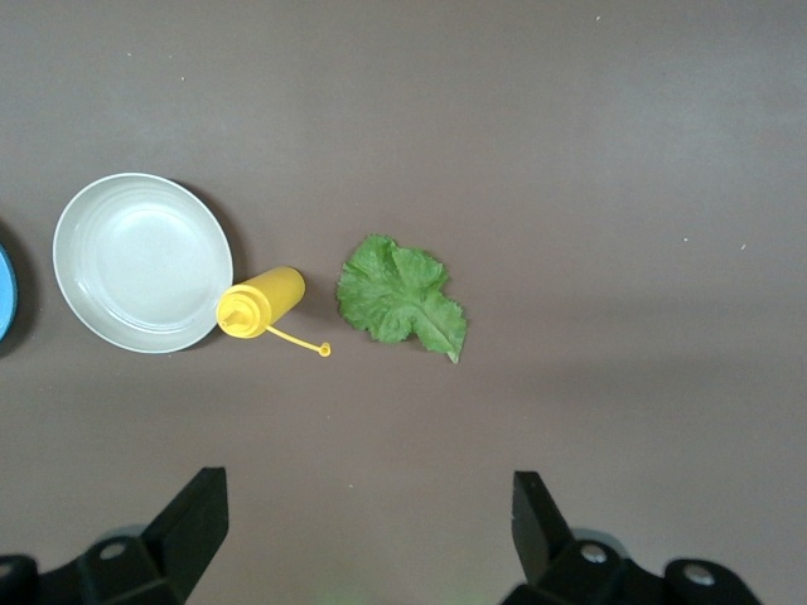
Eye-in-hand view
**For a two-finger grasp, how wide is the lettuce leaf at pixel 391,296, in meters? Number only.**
0.140

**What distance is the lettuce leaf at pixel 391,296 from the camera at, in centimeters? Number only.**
54.3

